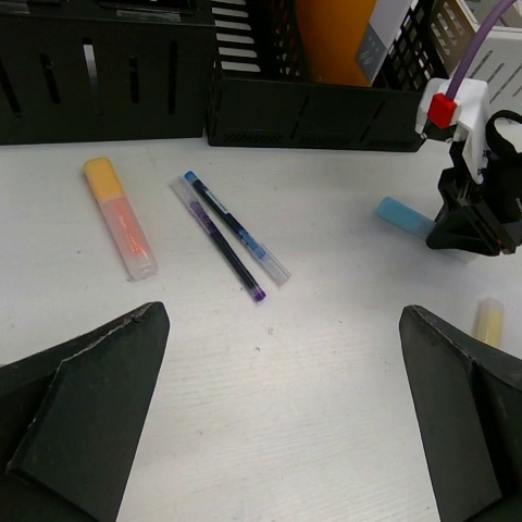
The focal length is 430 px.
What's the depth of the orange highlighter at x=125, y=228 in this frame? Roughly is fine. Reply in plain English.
Maybe 14 inches.
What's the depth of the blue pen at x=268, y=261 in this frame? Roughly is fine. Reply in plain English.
Maybe 16 inches.
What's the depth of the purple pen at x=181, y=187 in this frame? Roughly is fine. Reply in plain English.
Maybe 16 inches.
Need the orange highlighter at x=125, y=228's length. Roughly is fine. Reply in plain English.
That's around 5 inches.
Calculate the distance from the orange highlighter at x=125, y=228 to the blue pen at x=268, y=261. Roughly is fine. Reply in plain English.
Around 5 inches.
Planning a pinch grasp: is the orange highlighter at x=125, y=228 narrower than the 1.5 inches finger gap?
Yes
